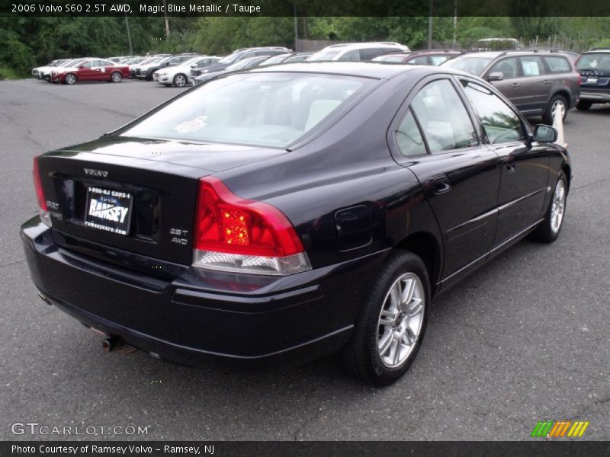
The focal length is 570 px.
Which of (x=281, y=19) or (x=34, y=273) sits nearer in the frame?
(x=34, y=273)

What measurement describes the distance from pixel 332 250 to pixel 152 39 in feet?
263

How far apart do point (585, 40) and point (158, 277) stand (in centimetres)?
3687

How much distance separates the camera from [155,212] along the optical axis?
8.04 ft

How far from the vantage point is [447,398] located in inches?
115

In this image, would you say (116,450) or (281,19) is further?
(281,19)

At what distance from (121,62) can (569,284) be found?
1767 inches

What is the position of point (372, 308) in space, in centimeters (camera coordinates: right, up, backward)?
(32, -38, -274)

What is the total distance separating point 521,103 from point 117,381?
1165 centimetres

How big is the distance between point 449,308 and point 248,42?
57.0m

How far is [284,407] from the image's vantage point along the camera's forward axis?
112 inches

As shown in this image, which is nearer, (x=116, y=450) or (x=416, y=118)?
(x=116, y=450)

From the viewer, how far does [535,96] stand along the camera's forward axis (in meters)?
12.8

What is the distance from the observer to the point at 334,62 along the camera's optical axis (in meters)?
3.78

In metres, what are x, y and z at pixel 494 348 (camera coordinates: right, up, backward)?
(1.13, -0.71, -3.41)

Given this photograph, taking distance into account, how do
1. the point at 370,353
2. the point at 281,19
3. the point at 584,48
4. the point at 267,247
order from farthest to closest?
the point at 281,19 > the point at 584,48 > the point at 370,353 > the point at 267,247

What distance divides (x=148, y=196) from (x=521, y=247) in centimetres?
381

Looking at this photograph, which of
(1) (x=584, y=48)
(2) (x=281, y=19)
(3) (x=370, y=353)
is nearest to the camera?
(3) (x=370, y=353)

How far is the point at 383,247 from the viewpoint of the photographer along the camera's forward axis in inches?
108

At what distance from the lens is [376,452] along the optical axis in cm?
254

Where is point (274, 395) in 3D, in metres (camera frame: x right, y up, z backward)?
(-0.15, -0.86, -2.95)

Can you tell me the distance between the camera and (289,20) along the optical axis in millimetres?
51344

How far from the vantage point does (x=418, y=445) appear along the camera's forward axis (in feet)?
8.44
